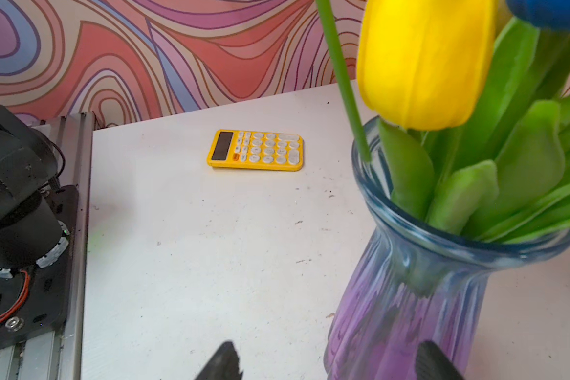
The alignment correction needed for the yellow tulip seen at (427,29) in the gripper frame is 22 mm right and 82 mm up.
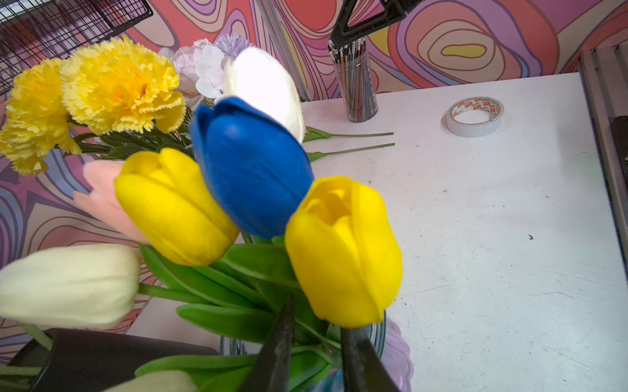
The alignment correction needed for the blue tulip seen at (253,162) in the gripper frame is 16 mm left and 69 mm up.
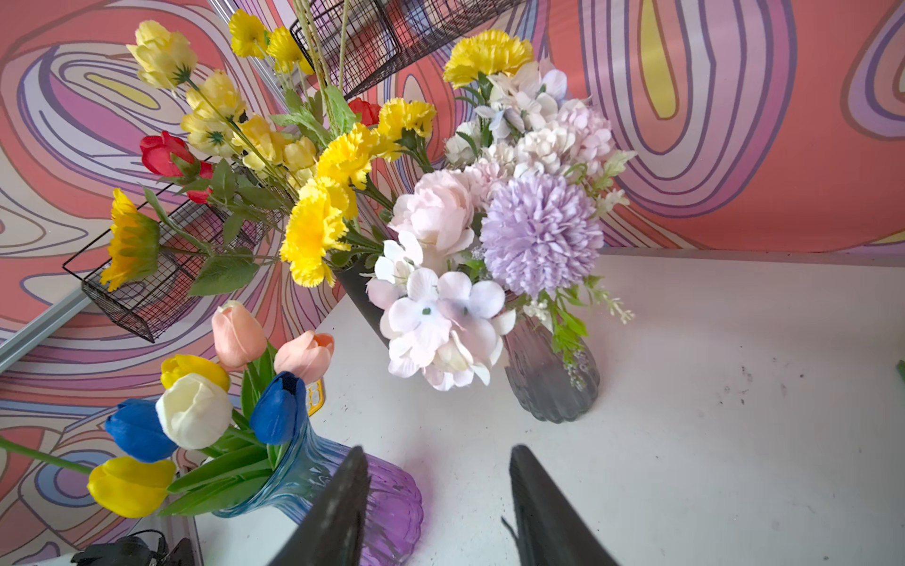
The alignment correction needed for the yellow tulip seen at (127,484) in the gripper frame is 207 mm left and 118 mm down.
